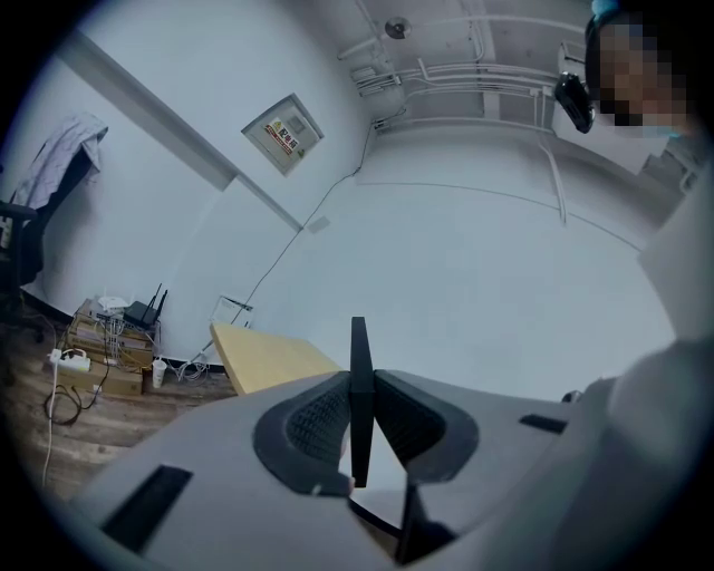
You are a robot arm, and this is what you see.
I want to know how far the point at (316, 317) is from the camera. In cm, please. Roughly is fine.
108 cm
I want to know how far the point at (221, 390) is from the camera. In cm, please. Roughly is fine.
113 cm
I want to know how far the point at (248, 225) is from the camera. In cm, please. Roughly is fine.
102 cm
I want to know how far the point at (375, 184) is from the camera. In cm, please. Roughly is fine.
130 cm
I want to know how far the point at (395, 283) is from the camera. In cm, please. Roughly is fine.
93 cm
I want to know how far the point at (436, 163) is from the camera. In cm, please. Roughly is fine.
111 cm
